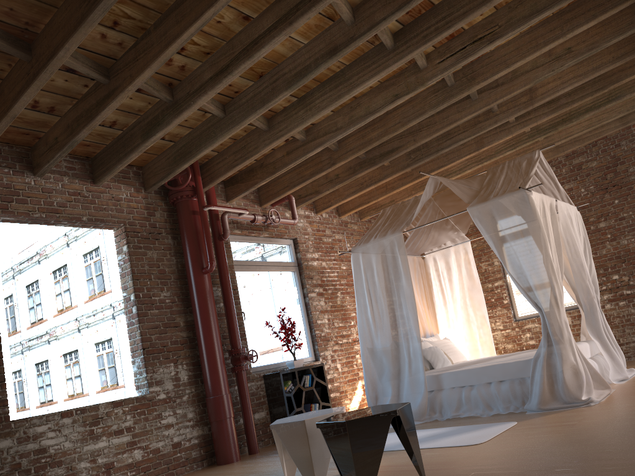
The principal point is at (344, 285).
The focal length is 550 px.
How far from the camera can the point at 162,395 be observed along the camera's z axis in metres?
5.67

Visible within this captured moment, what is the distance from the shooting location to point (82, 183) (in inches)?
218

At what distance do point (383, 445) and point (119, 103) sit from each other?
3.34 meters

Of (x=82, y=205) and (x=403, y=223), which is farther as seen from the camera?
(x=403, y=223)

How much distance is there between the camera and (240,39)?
4270 millimetres

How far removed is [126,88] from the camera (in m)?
4.20

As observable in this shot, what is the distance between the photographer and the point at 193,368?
6038 mm

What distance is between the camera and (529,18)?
15.3 ft

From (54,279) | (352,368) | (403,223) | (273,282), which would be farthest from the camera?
(54,279)

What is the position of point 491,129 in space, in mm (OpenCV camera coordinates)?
(1952, -2079, 7312)

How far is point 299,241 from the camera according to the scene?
26.2 feet

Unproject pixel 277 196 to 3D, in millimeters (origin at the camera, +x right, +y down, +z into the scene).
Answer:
(-902, -1189, 7294)

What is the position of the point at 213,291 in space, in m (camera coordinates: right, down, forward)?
(-1.56, 0.08, 6.52)

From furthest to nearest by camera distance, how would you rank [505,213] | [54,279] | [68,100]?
[54,279] > [505,213] > [68,100]

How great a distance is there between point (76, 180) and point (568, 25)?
495 cm

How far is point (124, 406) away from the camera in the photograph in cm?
533

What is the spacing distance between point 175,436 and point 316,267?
335 cm

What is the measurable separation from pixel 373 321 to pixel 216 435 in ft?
6.99

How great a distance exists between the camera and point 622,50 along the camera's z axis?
5.81 m

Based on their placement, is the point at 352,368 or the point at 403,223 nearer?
the point at 403,223

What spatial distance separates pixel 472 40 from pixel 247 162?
2.61 meters

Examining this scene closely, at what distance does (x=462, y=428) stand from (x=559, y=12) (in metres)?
3.94

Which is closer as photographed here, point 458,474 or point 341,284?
point 458,474
